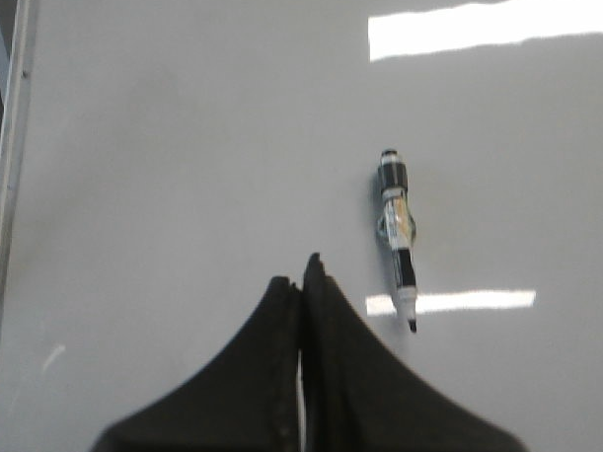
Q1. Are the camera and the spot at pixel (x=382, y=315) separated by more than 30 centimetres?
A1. yes

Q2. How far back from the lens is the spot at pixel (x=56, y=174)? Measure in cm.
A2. 41.9 centimetres

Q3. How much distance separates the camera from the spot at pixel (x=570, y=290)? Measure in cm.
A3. 36.8 centimetres

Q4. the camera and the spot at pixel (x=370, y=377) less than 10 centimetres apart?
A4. yes

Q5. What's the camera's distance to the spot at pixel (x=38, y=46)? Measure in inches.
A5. 17.7 inches

